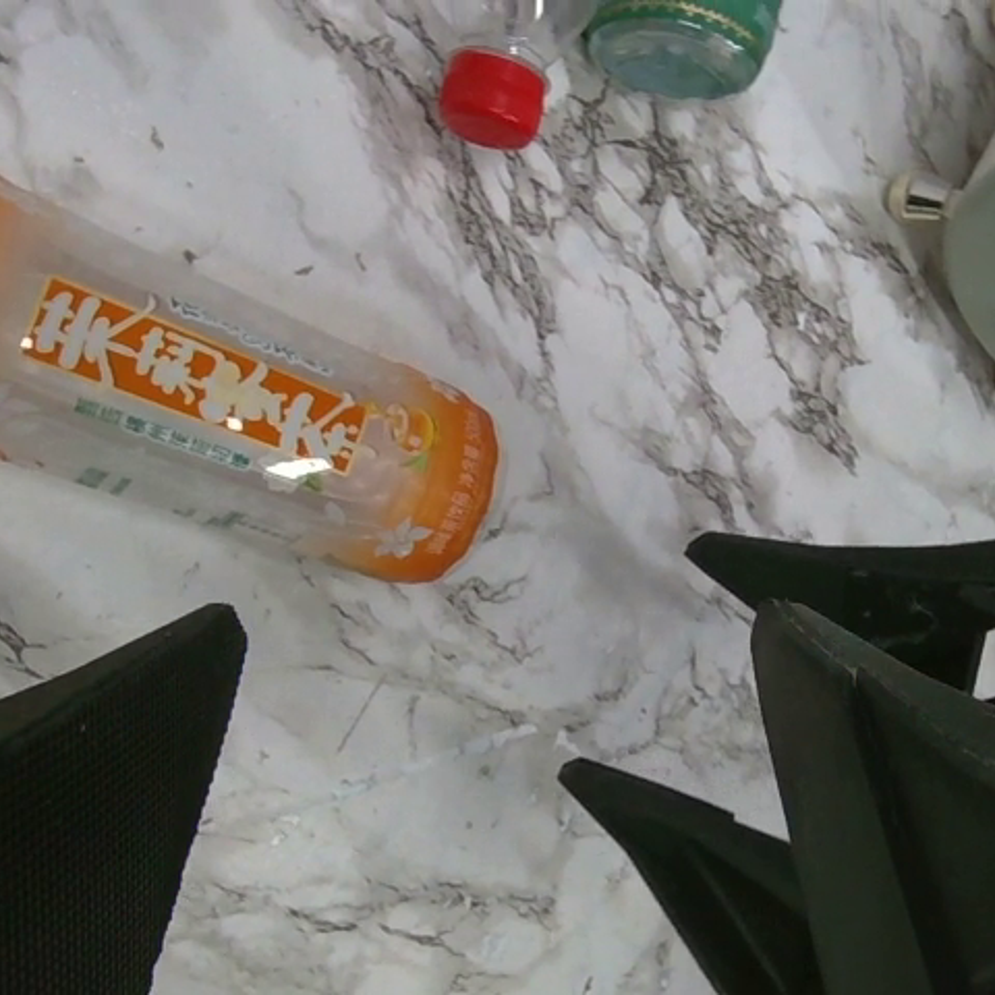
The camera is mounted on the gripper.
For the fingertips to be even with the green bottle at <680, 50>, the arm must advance 23 centimetres.
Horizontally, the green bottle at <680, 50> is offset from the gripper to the right.
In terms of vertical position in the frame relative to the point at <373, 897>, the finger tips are further up.
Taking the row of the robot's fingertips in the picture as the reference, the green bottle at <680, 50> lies above it.
